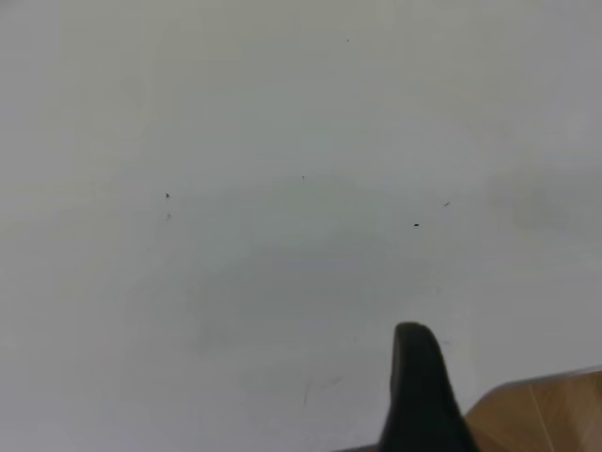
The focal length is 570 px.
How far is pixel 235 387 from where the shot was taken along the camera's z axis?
16.49 inches

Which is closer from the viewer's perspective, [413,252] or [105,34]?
[413,252]

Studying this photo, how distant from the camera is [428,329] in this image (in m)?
0.428

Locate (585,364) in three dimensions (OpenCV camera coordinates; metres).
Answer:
(0.195, 0.093, 0.408)

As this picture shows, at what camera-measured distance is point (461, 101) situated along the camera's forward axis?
517mm

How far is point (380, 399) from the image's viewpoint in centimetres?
9.5

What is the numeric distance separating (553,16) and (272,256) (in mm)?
357

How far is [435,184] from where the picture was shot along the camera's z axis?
1.580 ft

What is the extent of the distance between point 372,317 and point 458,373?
0.237ft

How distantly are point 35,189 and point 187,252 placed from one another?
155 mm

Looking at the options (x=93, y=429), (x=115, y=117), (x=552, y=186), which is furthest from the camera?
(x=115, y=117)

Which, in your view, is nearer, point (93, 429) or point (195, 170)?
point (93, 429)

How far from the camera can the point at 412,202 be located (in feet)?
1.558

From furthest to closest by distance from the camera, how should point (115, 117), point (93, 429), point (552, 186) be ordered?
point (115, 117) > point (552, 186) > point (93, 429)

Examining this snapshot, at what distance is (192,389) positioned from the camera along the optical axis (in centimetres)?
42.1

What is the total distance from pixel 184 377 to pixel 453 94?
0.334 metres

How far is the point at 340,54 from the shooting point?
1.811ft

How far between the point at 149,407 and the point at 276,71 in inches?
12.58

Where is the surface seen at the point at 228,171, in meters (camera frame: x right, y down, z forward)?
(-0.069, -0.053, 0.502)

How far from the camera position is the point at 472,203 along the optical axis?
1.544 feet

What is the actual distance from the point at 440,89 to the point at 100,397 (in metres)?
0.382

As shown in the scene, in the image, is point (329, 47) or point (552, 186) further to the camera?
point (329, 47)

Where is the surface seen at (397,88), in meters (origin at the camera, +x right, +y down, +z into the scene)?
(0.082, -0.133, 0.529)
